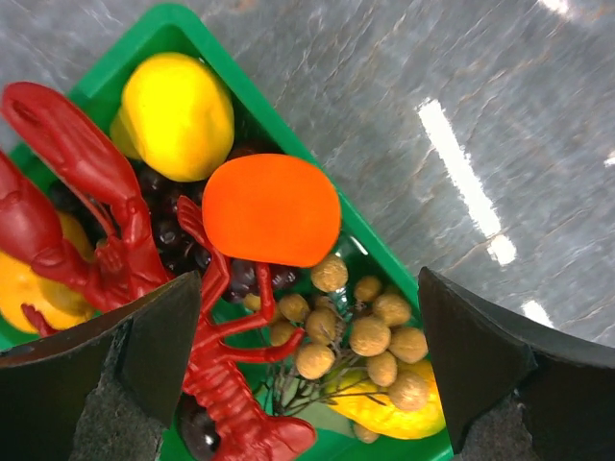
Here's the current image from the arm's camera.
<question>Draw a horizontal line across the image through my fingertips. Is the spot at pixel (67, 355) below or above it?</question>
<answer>below</answer>
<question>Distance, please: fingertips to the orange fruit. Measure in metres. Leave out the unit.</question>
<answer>0.051</answer>
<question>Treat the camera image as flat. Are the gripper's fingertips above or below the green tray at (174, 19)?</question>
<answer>below</answer>
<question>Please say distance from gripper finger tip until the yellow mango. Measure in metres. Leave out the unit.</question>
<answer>0.130</answer>
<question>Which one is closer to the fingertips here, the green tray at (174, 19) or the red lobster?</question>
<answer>red lobster</answer>
